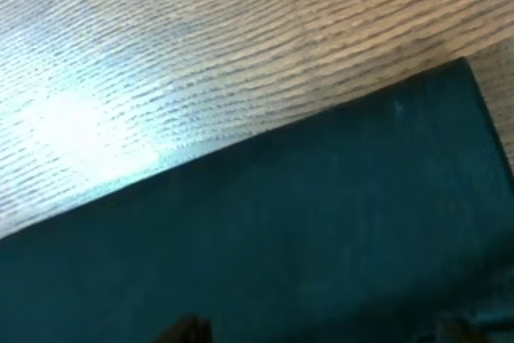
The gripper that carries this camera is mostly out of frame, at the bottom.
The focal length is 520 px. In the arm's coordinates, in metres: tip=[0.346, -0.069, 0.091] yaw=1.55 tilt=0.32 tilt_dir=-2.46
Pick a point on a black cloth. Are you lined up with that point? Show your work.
Black cloth: pixel (337, 231)
Going straight down, the gripper lands at: (381, 199)
Offset right in the picture ≈ -0.016 m
Offset up in the picture ≈ -0.014 m
Picture right, in the arm's axes = (cos(yaw), sin(yaw)) = (cos(1.55), sin(1.55)) = (0.021, 1.000)
Picture up, in the arm's axes = (-sin(yaw), cos(yaw)) = (-1.000, 0.021)
Move = offset right × picture right + offset up × picture up = -0.016 × (0.021, 1.000) + (-0.014) × (-1.000, 0.021) = (0.014, -0.016) m
Target = tip + move = (0.346, -0.069) + (0.014, -0.016) = (0.360, -0.085) m
Length of the move = √(0.014² + (-0.016)²) = 0.021 m
Lined up (within 0.02 m)? 0.021 ≥ 0.02, so no
